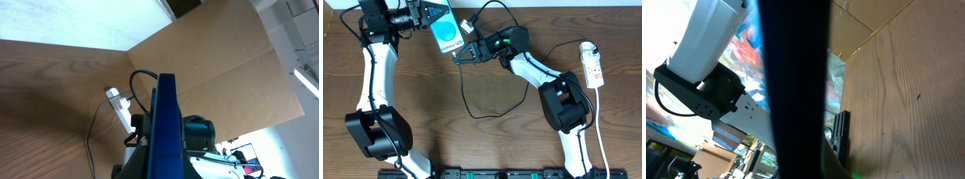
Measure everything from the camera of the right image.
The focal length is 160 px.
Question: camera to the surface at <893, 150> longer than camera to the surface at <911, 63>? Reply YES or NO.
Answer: NO

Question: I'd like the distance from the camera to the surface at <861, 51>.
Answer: 74.7cm

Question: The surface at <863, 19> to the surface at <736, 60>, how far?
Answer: 84.0cm

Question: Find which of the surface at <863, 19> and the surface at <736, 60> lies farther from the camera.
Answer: The surface at <736, 60>

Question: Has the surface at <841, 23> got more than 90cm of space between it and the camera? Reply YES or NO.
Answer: NO

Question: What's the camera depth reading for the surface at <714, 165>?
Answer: 366.3cm

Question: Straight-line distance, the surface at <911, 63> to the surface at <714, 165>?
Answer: 438.1cm

